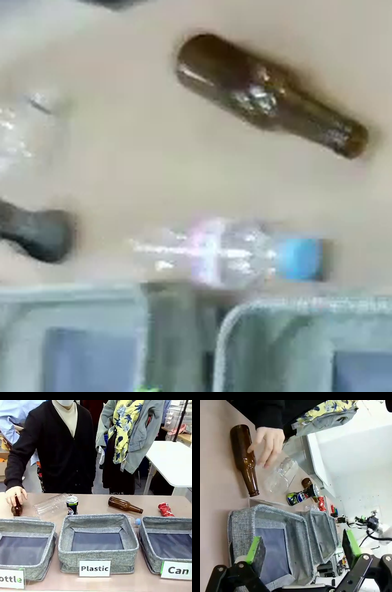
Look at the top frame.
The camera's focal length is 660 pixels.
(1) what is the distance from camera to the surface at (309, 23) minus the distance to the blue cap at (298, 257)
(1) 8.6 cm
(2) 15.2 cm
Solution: 1
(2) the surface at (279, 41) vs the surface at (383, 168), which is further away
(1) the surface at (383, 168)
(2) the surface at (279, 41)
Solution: 2
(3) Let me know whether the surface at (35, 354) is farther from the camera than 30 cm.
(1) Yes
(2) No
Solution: 1
